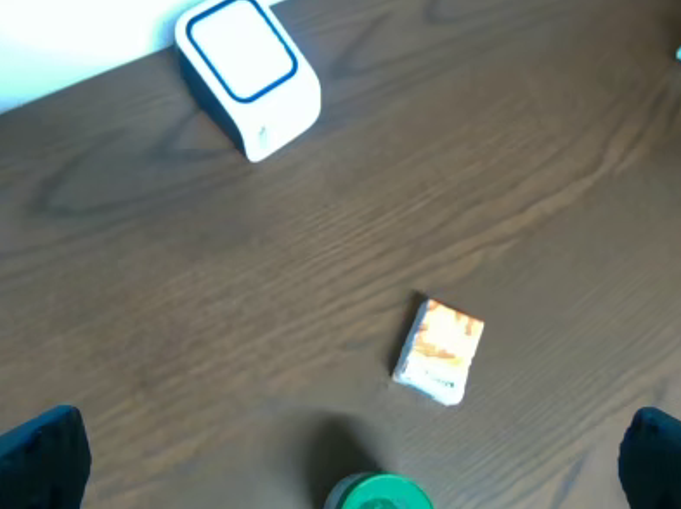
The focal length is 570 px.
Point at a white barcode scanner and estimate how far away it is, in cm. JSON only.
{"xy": [248, 73], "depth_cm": 48.0}
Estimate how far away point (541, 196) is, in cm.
56.7
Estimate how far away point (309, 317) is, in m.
0.482
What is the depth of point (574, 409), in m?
0.491
